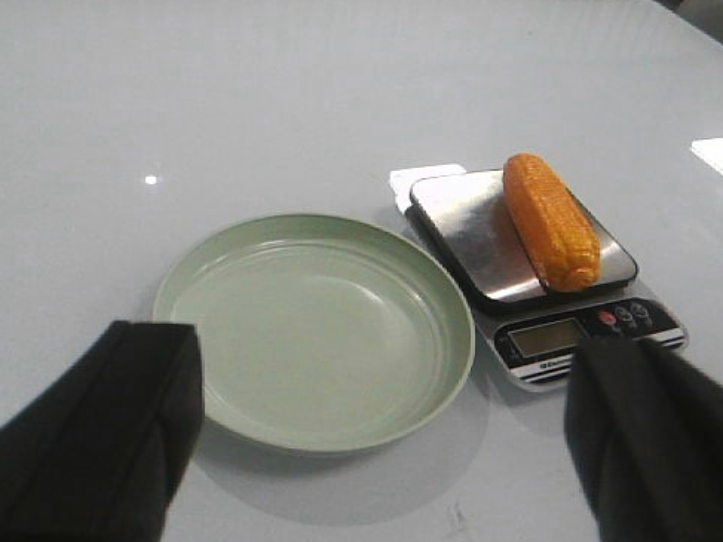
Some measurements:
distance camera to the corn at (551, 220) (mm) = 484
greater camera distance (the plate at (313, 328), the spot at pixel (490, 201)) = spot at pixel (490, 201)
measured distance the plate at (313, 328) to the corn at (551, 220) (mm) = 174
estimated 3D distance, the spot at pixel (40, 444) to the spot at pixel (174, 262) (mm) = 441
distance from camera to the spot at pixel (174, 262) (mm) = 515
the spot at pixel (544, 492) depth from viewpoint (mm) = 419
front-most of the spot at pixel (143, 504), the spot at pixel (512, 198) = spot at pixel (143, 504)
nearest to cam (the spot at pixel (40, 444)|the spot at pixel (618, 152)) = spot at pixel (40, 444)
